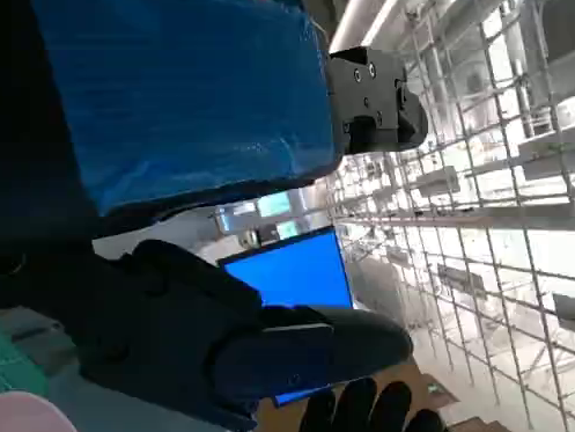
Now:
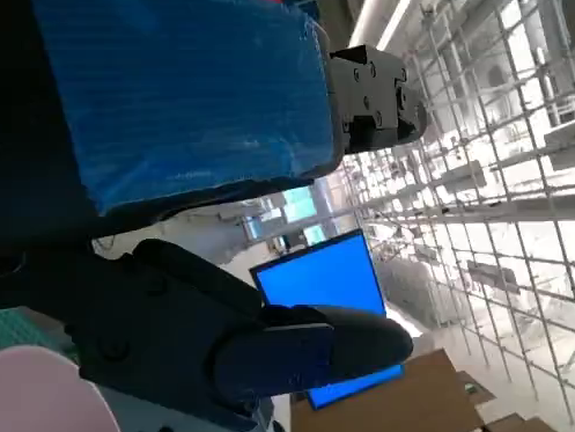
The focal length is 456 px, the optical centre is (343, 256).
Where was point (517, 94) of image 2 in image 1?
[495, 103]
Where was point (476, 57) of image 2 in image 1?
[456, 63]
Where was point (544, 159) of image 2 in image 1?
[517, 168]
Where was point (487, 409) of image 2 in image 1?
[449, 412]
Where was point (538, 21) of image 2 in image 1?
[518, 32]
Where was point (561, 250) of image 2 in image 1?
[529, 259]
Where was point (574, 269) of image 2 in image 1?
[540, 277]
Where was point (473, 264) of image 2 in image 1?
[443, 268]
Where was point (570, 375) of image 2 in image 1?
[531, 381]
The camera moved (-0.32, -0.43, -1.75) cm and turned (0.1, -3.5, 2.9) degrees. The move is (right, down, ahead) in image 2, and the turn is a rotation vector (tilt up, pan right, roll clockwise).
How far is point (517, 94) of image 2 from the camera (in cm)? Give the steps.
In image 1: (495, 103)
Lens distortion: small
With the camera's turn undone = (495, 103) rotated by (-0.1, 3.5, -2.9) degrees = (518, 92)
Shift in y = 92 − 94 = -2 px, too small to triangulate
Depth by eye ≈ 359.8 cm
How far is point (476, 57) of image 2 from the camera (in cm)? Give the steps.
In image 1: (456, 63)
Lens distortion: small
With the camera's turn undone = (456, 63) rotated by (-0.1, 3.5, -2.9) degrees = (476, 54)
Shift in y = 54 − 57 = -3 px, too small to triangulate
Depth by eye ≈ 396.3 cm
